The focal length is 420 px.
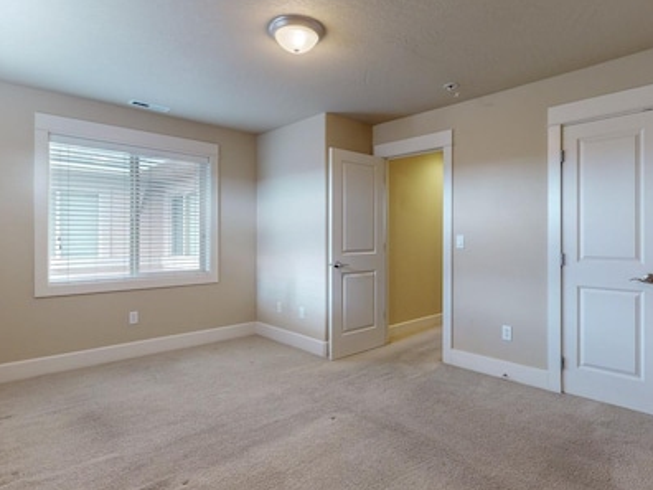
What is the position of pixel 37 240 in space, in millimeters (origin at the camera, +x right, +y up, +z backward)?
(-2482, 48, -3677)

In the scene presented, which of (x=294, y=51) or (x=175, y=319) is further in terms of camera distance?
(x=175, y=319)

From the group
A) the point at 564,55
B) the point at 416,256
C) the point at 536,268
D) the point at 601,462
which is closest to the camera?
the point at 601,462

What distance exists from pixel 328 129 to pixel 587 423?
128 inches

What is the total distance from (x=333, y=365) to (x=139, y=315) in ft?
6.62

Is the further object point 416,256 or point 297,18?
point 416,256

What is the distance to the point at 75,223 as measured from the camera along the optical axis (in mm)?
3925

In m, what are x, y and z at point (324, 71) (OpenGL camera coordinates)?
(-0.01, 1.32, -3.14)

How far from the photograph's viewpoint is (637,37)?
2.51 metres

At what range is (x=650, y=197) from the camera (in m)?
2.71

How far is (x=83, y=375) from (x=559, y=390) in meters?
3.90

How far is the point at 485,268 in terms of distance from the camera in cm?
363

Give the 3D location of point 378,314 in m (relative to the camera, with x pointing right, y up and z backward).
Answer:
(0.57, -0.75, -4.54)

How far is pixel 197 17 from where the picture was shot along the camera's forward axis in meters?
2.40

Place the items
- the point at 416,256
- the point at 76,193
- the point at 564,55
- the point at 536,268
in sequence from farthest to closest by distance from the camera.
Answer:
the point at 416,256 → the point at 76,193 → the point at 536,268 → the point at 564,55

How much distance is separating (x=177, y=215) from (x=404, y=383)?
9.69 feet

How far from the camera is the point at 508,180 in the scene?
3445mm

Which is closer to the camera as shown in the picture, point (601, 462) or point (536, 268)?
point (601, 462)

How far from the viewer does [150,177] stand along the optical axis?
4396 mm

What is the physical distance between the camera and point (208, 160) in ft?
15.6

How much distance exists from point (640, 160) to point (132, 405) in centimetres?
392

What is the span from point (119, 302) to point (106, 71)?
2.12m

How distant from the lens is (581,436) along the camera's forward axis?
248cm
